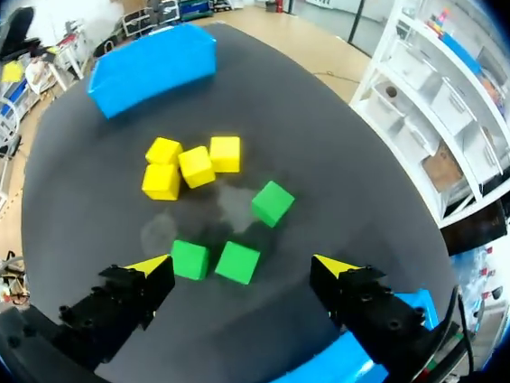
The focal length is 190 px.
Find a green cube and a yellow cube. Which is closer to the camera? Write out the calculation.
Green cube: pixel (237, 261), depth: about 15.0 cm
Yellow cube: pixel (195, 163), depth: about 18.7 cm
Comparison: 15.0 < 18.7
Closer: green cube
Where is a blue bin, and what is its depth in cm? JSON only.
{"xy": [165, 60], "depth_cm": 22.5}
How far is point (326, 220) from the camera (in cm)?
19.6
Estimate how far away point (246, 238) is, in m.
0.187
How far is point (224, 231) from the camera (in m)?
0.189
